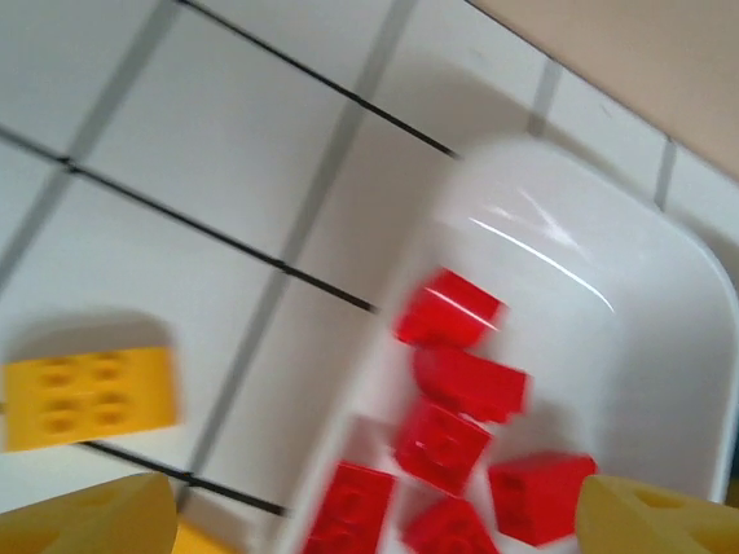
Horizontally speaking, is the small red lego at pixel (440,445) between the yellow brick at pixel (80,398) and the right edge of the image?
yes
Would a rightward swipe starting at the small red lego at pixel (440,445), as seen by the camera, head toward the yellow brick at pixel (80,398)?
no
